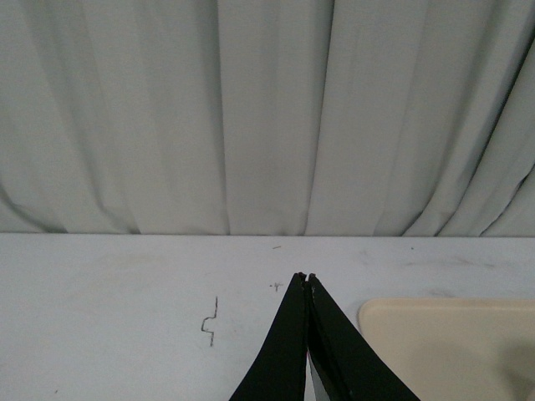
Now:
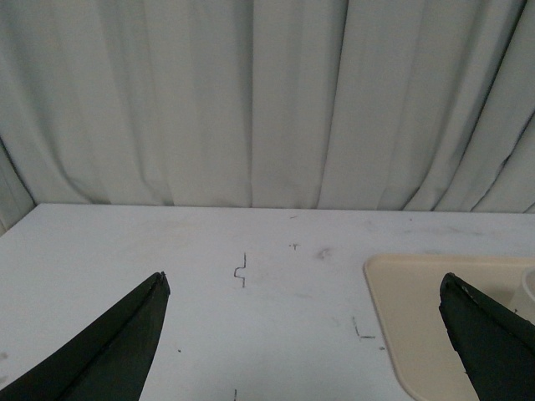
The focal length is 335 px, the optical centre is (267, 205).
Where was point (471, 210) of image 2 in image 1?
[481, 234]
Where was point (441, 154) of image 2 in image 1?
[448, 176]
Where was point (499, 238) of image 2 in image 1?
[515, 271]
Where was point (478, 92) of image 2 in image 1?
[493, 103]
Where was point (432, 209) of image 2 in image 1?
[437, 234]
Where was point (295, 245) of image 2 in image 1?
[277, 285]
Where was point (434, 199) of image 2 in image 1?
[439, 223]
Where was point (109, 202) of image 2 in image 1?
[65, 230]
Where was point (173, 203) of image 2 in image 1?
[139, 231]
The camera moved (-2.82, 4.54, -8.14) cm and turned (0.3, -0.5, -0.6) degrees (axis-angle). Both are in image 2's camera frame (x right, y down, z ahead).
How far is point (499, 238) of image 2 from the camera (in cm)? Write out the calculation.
Same point in image 1: (515, 271)
Lens distortion: small
With the camera's turn undone = (515, 271) rotated by (-0.3, 0.5, 0.6) degrees = (519, 276)
Parallax in y = 276 - 238 = 38 px
Pixels from centre = 276 - 205 = 71 px
Depth = (focal length * move down - pixels from centre * move ahead) / parallax = (335 * 4.54 - 71 * (-8.14)) / 38 = (1520.9 - (-577.94)) / 38 = 2098.84 / 38 = 55.2 cm
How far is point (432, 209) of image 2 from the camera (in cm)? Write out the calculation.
Same point in image 1: (437, 234)
Lens distortion: small
With the camera's turn undone = (437, 234) rotated by (-0.3, 0.5, 0.6) degrees = (440, 238)
Parallax in y = 238 - 209 = 29 px
Pixels from centre = 238 - 205 = 33 px
Depth = (focal length * move down - pixels from centre * move ahead) / parallax = (335 * 4.54 - 33 * (-8.14)) / 29 = (1520.9 - (-268.62)) / 29 = 1789.52 / 29 = 61.7 cm
